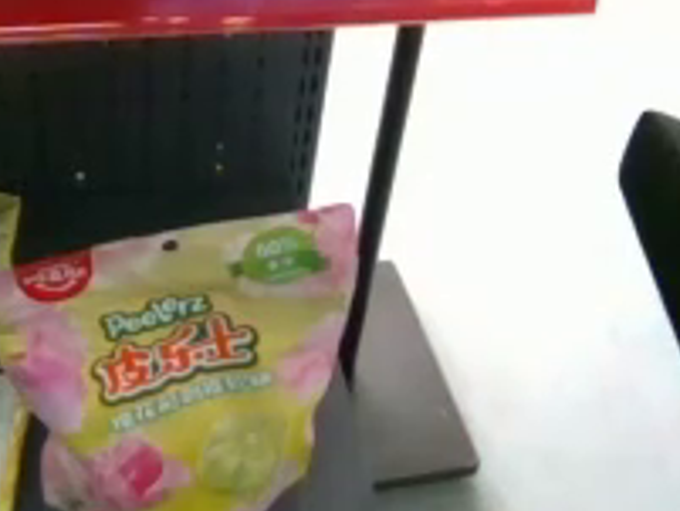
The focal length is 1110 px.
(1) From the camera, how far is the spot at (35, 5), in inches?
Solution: That's 11.4 in.
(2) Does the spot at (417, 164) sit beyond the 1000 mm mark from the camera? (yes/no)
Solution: Yes.
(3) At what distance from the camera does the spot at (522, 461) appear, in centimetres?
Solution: Depth: 138.1 cm.
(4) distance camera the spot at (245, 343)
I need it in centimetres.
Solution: That's 55.4 cm.
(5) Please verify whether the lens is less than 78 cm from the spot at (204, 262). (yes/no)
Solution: Yes.
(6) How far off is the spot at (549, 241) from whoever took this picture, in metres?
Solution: It's about 1.620 m away.
